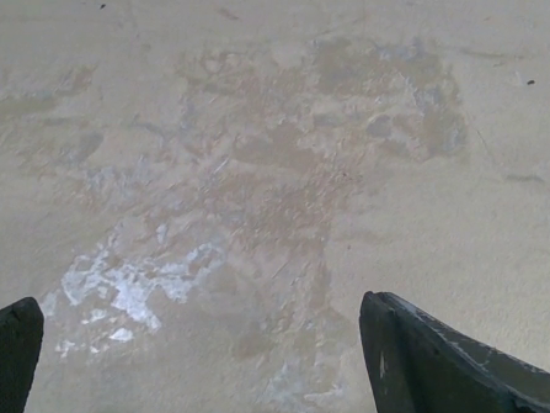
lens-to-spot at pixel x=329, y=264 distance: 223 mm
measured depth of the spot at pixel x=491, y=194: 248 mm
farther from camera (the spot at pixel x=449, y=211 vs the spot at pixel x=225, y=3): the spot at pixel x=225, y=3
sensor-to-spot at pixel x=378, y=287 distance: 220 mm
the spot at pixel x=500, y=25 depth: 308 mm
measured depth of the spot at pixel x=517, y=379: 90 mm
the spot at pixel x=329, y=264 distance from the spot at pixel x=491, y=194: 86 mm
